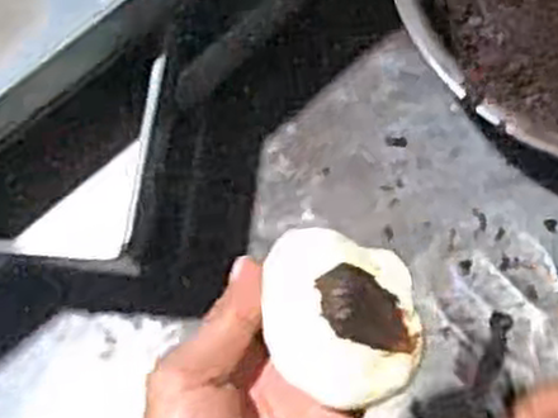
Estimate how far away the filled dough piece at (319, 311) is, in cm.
40.0
